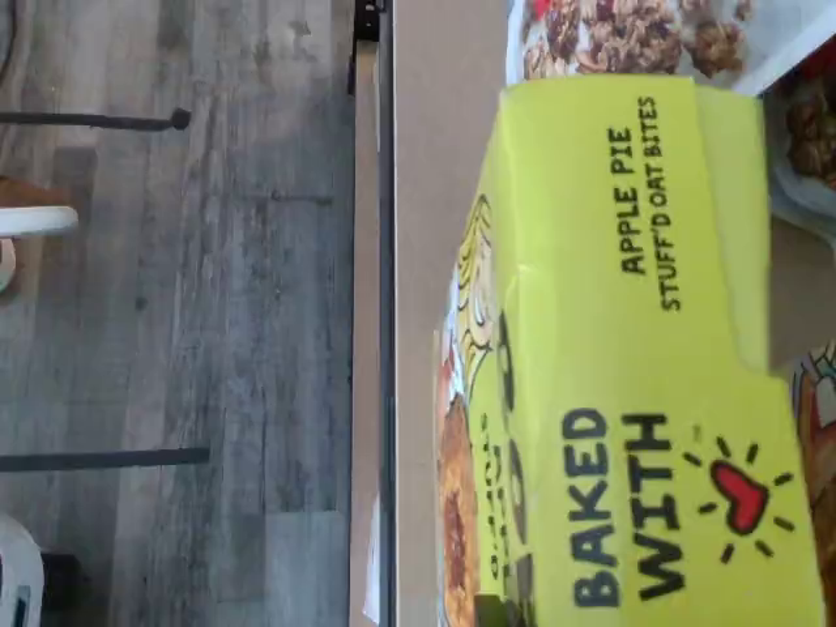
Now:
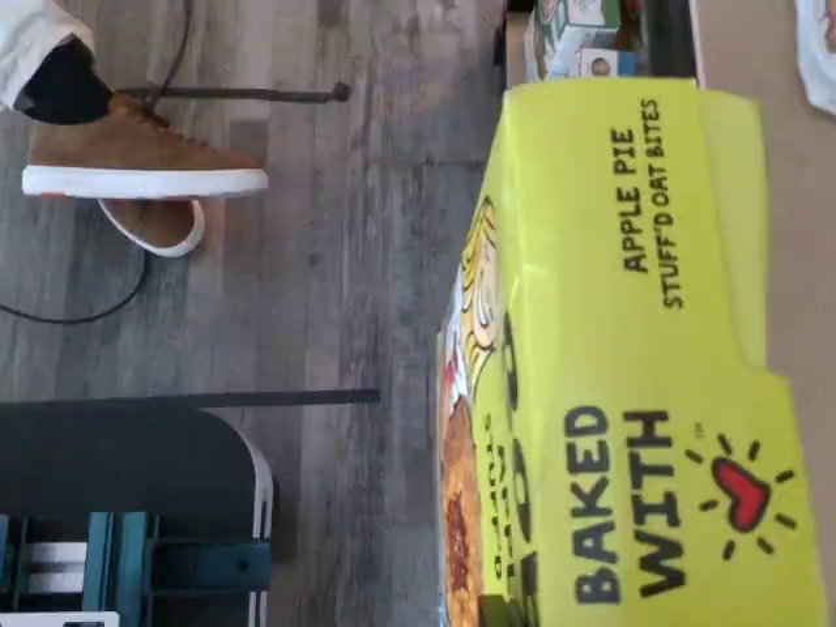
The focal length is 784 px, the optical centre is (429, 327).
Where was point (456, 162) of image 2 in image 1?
[305, 197]
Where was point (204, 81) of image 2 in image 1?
[27, 105]
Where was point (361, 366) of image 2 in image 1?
[189, 422]
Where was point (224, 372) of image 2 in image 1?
[30, 431]
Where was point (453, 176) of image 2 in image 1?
[301, 213]
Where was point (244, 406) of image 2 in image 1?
[52, 471]
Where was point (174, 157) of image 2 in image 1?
out of view
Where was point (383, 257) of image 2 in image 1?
[220, 301]
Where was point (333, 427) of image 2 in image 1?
[154, 492]
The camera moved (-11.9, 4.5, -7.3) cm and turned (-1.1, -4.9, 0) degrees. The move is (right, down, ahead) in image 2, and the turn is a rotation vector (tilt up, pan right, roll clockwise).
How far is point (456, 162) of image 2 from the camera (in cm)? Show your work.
In image 1: (305, 197)
Lens distortion: small
Corrected for the turn = (305, 197) rotated by (1.1, 4.9, 0) degrees = (373, 183)
Shift in x = 373 - 456 = -83 px
Pixels from centre = 373 - 429 = -56 px
Depth = (focal length * move right - pixels from centre * move ahead) / shift = (784 * (-11.9) - (-56) * (-7.3)) / (-83) = (-9329.6 - 408.8) / (-83) = -9738.4 / (-83) = 117.3 cm
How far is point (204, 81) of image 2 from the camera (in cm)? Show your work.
In image 1: (27, 105)
Lens distortion: small
Corrected for the turn = (27, 105) rotated by (1.1, 4.9, 0) degrees = (106, 98)
Shift in x = 106 - 204 = -98 px
Pixels from centre = 106 - 429 = -323 px
Depth = (focal length * move right - pixels from centre * move ahead) / shift = (784 * (-11.9) - (-323) * (-7.3)) / (-98) = (-9329.6 - 2357.9) / (-98) = -11687.5 / (-98) = 119.3 cm
